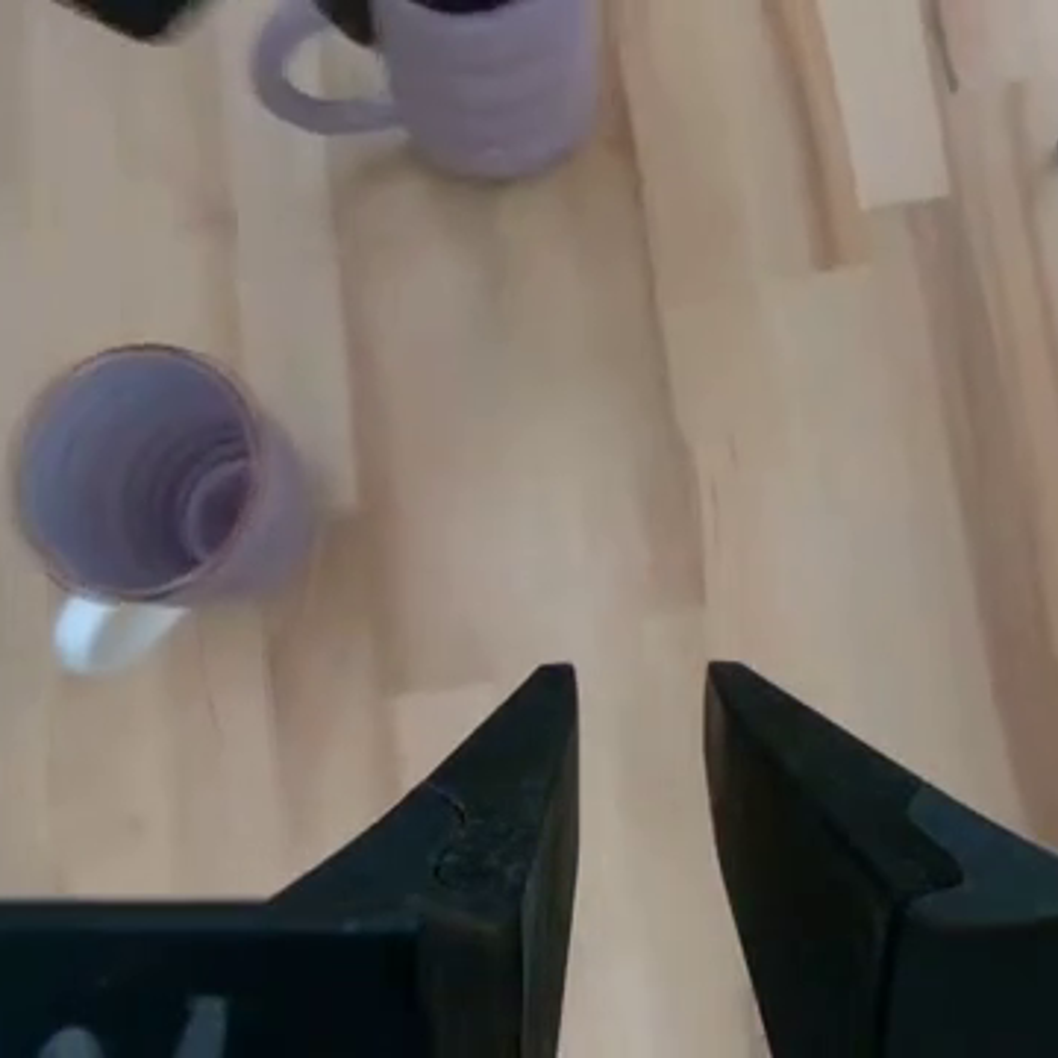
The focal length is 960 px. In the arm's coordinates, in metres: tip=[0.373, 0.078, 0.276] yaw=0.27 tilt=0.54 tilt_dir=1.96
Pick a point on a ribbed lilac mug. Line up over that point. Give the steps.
Ribbed lilac mug: pixel (492, 60)
Going straight down, the gripper lands at: (639, 704)
Gap right in the image: about -0.049 m
Gap up in the image: about 0.227 m
Image right, in the arm's axes = (cos(yaw), sin(yaw)) = (cos(0.27), sin(0.27)) = (0.964, 0.267)
Image up, in the arm's axes = (-sin(yaw), cos(yaw)) = (-0.267, 0.964)
Move = gap right * image right + gap up * image up = -0.049 * (0.964, 0.267) + 0.227 * (-0.267, 0.964) = (-0.108, 0.206) m
Target = tip + move = (0.373, 0.078) + (-0.108, 0.206) = (0.265, 0.284) m
Length of the move = sqrt((-0.108)^2 + 0.206^2) = 0.233 m
Lined up to begin with (within 0.02 m)? 0.233 >= 0.02, so no
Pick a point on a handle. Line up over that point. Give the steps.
Handle: pixel (107, 636)
Going straight down, the gripper lands at: (639, 704)
Gap right in the image: about -0.183 m
Gap up in the image: about 0.023 m
Image right, in the arm's axes = (cos(yaw), sin(yaw)) = (cos(0.27), sin(0.27)) = (0.964, 0.267)
Image up, in the arm's axes = (-sin(yaw), cos(yaw)) = (-0.267, 0.964)
Move = gap right * image right + gap up * image up = -0.183 * (0.964, 0.267) + 0.023 * (-0.267, 0.964) = (-0.183, -0.027) m
Target = tip + move = (0.373, 0.078) + (-0.183, -0.027) = (0.190, 0.051) m
Length of the move = sqrt((-0.183)^2 + (-0.027)^2) = 0.185 m
Lined up to begin with (within 0.02 m)? 0.185 >= 0.02, so no
